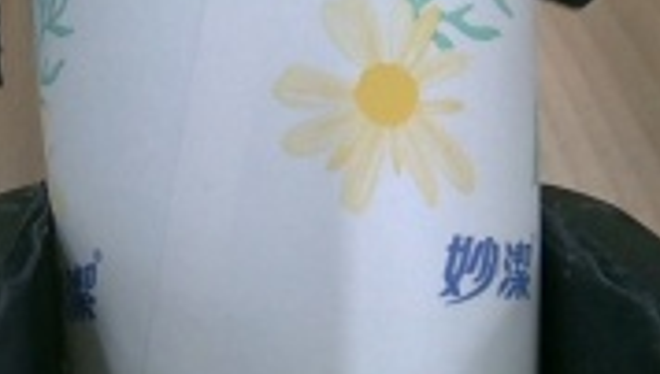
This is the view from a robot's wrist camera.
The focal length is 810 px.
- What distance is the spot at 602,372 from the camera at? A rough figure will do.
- About 8 centimetres from the camera.
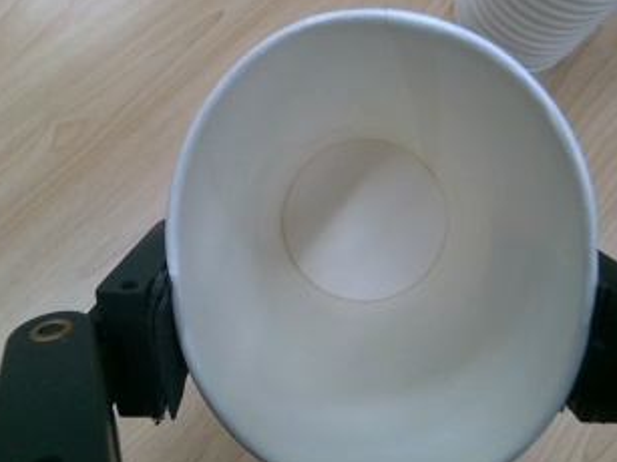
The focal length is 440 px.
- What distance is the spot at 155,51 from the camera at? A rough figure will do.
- About 22 centimetres from the camera.
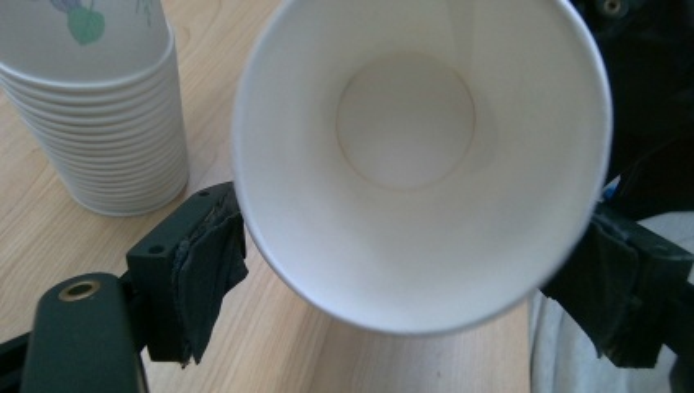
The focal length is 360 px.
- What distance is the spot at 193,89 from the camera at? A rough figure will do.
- About 29 centimetres from the camera.
